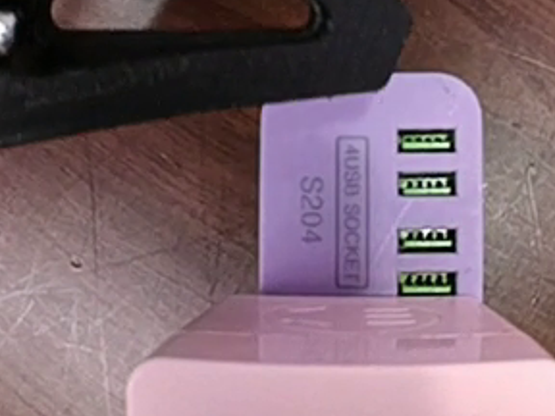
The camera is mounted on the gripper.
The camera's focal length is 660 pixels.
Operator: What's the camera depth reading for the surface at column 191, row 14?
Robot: 18.0 cm
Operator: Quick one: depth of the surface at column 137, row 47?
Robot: 9.5 cm
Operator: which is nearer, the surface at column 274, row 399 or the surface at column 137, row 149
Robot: the surface at column 274, row 399
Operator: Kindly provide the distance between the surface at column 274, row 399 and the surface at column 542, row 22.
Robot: 13.2 cm
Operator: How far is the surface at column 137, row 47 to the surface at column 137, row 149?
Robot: 8.9 cm
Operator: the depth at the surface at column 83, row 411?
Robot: 18.5 cm
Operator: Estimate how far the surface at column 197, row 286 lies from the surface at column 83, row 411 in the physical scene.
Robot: 5.4 cm
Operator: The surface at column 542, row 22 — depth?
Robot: 16.2 cm
